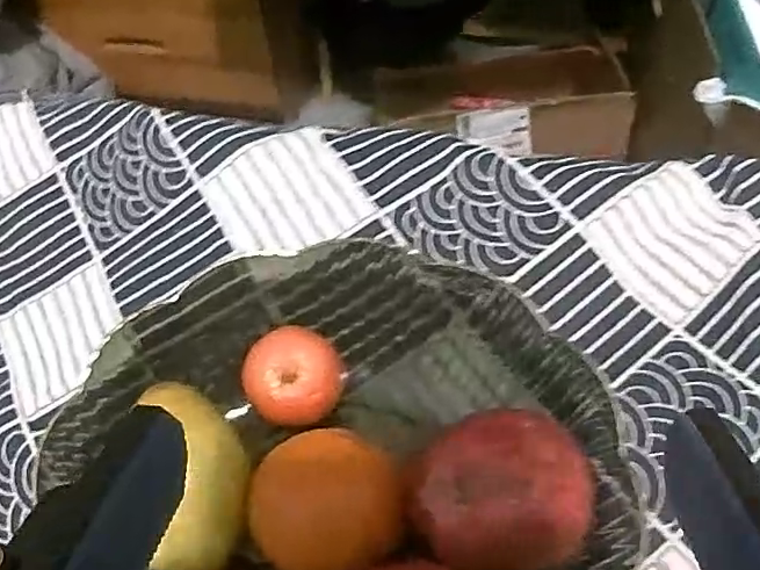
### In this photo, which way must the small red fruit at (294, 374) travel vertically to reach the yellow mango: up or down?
Down

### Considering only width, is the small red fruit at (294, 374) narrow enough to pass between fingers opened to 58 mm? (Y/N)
Y

